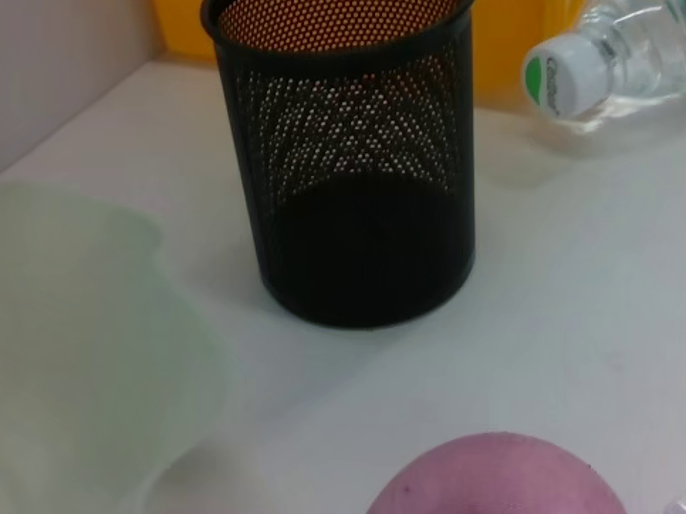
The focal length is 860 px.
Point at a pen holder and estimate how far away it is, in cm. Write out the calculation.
Location: (345, 131)
Endpoints: (232, 134), (472, 134)
Apparent size = 472 - 232 = 240 px
Real size ≈ 7.6 cm
Depth = focal length * real size / apparent size = 860 * 7.6 / 240 = 27.2 cm
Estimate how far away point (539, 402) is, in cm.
26.0
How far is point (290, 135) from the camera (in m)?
0.252
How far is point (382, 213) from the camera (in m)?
0.266
